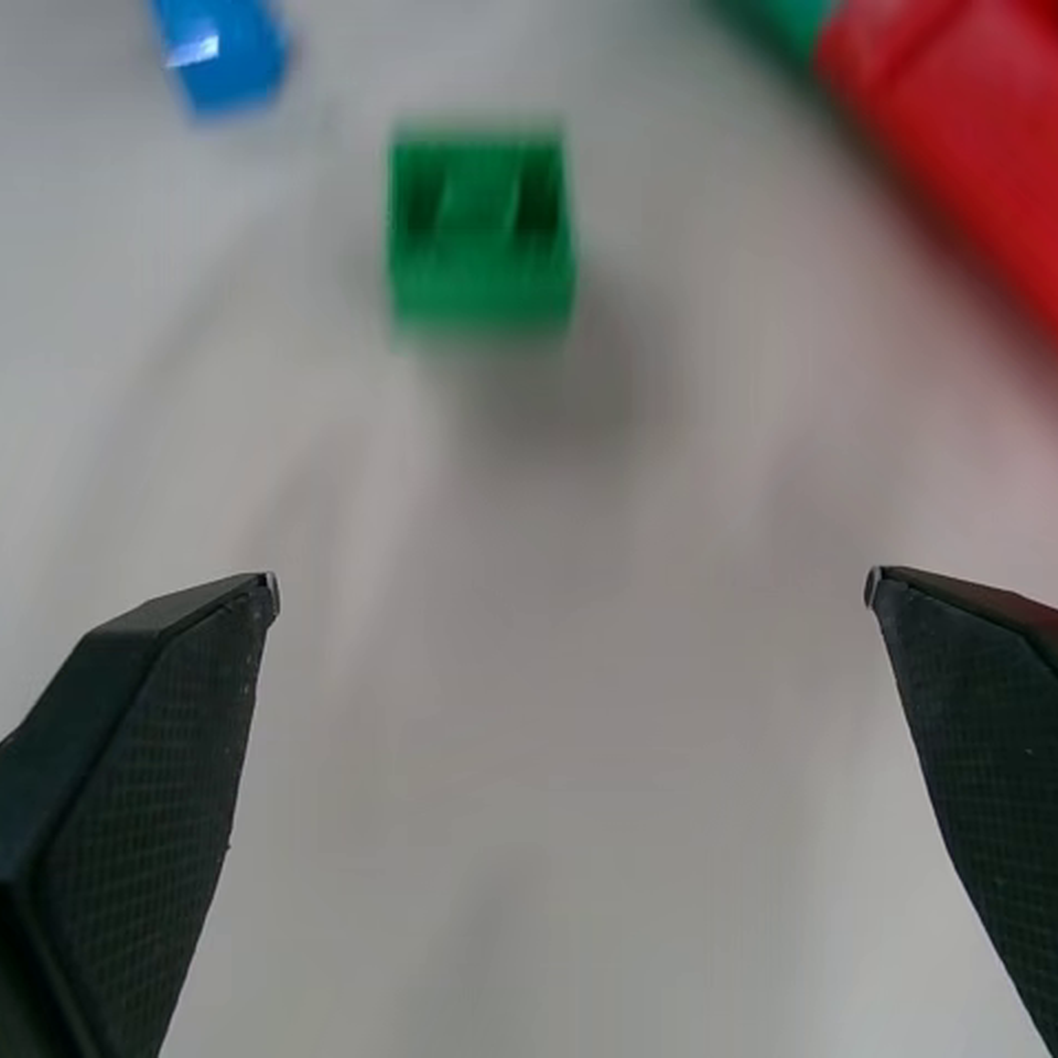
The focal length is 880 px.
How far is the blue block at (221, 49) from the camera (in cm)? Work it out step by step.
True size ≈ 2.4 cm
Opposite edges: (166, 60), (283, 37)
Size in pixels = √((283 - 166)² + (60 - 37)²) = 119 px
Distance = focal length · true size / size in pixels = 880 · 2.4 / 119 = 17.7 cm
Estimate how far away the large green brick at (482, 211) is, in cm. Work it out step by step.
True size ≈ 3.4 cm
Opposite edges: (482, 133), (482, 327)
Size in pixels = 327 - 133 = 194 px
Distance = focal length · true size / size in pixels = 880 · 3.4 / 194 = 15.4 cm
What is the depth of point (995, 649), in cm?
7.8
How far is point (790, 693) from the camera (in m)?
0.13
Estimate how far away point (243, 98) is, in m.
0.19
